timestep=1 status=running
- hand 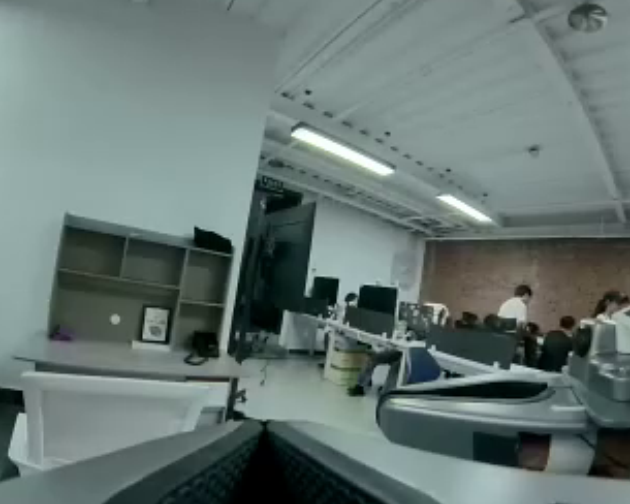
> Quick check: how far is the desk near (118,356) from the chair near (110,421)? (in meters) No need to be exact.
0.7 metres.
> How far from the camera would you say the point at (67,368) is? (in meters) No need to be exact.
0.9 metres.
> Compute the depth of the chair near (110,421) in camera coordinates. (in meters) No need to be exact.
0.6 metres.
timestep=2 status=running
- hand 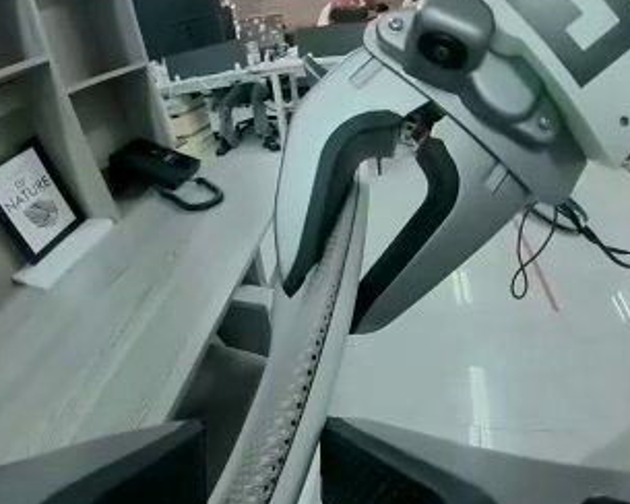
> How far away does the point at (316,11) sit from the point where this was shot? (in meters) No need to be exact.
4.3 metres.
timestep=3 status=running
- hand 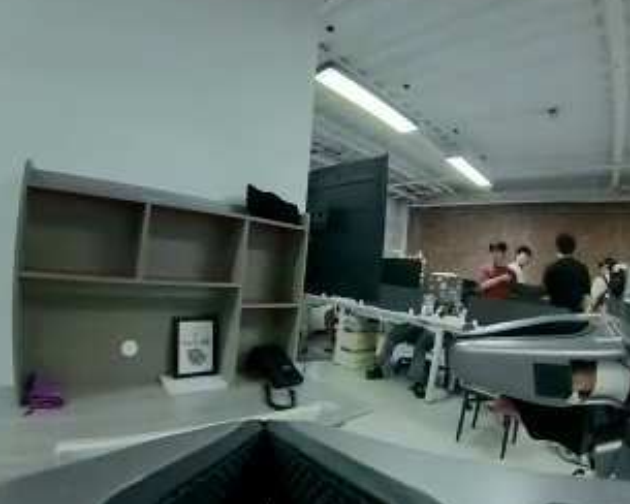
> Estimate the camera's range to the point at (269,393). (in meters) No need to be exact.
0.9 metres.
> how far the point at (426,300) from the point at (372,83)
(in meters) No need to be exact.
2.1 metres.
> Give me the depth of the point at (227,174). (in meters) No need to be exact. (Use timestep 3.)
1.0 metres.
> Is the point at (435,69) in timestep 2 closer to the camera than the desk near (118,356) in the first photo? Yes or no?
Yes.
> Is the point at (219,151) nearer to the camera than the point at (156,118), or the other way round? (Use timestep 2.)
The point at (156,118).
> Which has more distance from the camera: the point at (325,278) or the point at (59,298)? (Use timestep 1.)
The point at (325,278).
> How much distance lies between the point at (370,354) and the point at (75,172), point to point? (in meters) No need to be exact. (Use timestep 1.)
3.6 metres.
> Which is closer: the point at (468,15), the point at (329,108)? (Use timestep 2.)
The point at (468,15).
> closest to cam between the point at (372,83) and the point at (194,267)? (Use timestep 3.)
The point at (194,267).
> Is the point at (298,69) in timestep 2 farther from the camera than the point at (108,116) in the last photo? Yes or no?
Yes.
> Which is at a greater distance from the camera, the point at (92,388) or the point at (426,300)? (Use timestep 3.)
The point at (426,300).
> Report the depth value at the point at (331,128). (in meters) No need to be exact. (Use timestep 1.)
3.2 metres.
